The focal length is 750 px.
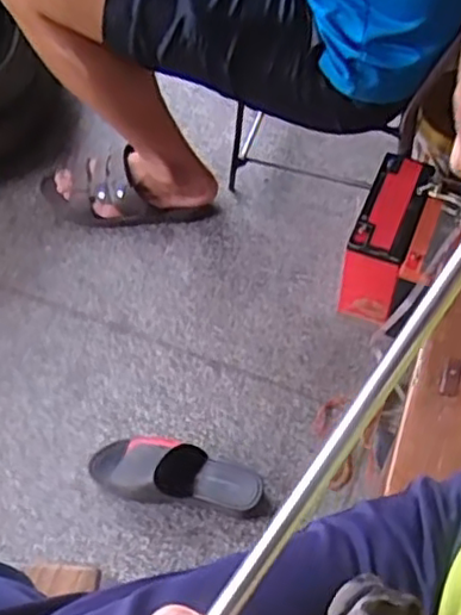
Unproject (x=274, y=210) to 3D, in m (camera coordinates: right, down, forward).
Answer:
(0.077, -0.161, 1.301)

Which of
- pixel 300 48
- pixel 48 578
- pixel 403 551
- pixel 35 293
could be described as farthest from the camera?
pixel 35 293

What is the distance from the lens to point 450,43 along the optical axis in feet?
3.14

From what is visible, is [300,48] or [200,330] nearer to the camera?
[300,48]

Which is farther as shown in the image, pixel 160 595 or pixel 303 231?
pixel 303 231

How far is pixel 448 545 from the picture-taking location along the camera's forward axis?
0.40 m

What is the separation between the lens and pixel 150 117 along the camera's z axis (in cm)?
111.9

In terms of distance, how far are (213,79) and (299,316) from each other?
36.9cm

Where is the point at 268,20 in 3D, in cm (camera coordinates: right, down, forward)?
(5.0, -35.1, 98.2)

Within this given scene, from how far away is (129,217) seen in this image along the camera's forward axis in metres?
1.27

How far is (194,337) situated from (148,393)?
4.65 inches

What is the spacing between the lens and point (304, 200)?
1.30 meters

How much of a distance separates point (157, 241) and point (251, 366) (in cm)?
28.3

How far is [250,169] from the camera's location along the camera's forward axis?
4.345 feet

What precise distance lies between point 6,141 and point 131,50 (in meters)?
0.41

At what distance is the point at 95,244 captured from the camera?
4.104ft

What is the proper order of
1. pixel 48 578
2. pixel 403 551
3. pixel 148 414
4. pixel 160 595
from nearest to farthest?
1. pixel 160 595
2. pixel 403 551
3. pixel 48 578
4. pixel 148 414

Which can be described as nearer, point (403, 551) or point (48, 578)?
point (403, 551)

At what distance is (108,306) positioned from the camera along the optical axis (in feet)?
3.90

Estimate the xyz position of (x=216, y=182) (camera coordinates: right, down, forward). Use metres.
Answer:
(-0.021, -0.202, 1.288)

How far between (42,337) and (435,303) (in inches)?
41.37

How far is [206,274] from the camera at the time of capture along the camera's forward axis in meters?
1.23

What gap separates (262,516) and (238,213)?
53.4cm
